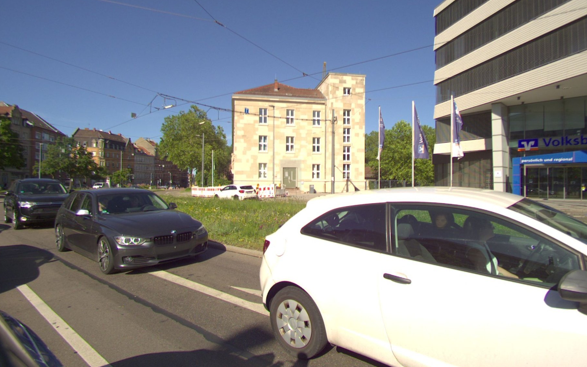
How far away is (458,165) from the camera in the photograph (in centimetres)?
3574

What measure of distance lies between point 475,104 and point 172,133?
53.3 metres

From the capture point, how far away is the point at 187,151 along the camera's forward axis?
200 ft

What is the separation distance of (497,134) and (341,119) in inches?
732

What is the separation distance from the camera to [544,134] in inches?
1103

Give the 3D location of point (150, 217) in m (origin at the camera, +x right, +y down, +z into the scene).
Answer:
(-2.55, 0.58, 5.70)

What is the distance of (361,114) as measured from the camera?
43.1m

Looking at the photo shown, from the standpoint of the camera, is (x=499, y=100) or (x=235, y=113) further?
(x=235, y=113)

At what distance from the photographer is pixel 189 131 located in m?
65.3

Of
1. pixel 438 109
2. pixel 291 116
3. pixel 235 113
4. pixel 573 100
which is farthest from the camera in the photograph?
pixel 291 116

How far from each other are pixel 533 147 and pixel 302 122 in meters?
25.0

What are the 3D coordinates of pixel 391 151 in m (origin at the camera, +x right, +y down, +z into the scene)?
(20.11, -6.32, 66.68)

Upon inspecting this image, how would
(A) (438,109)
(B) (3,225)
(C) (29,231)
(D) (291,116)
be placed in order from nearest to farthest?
(C) (29,231) < (B) (3,225) < (A) (438,109) < (D) (291,116)

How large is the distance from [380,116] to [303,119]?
768 inches

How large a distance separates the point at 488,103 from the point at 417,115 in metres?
10.3

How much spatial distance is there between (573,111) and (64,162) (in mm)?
78255

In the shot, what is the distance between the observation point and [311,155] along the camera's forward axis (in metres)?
43.3

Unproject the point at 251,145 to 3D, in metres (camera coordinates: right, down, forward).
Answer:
(-5.41, -4.78, 41.77)

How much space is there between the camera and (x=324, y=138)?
43544 mm

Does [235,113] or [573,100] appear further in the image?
[235,113]

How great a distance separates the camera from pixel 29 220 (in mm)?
10164

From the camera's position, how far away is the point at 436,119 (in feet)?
115

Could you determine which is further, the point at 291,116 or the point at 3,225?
the point at 291,116
